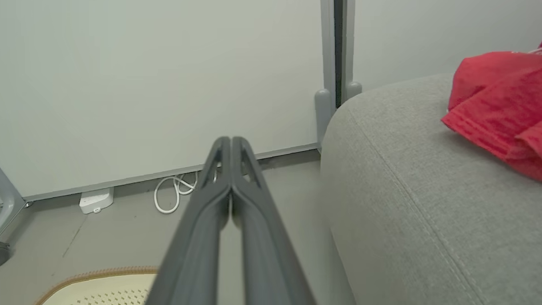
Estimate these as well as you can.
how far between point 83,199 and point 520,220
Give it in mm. 952 millimeters.
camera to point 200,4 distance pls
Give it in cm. 56.0 centimeters.
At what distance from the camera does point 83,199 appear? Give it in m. 0.799 meters.
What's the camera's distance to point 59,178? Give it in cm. 74.5 centimeters.
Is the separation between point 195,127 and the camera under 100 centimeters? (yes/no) Yes.
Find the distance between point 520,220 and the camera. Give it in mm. 230 millimeters.
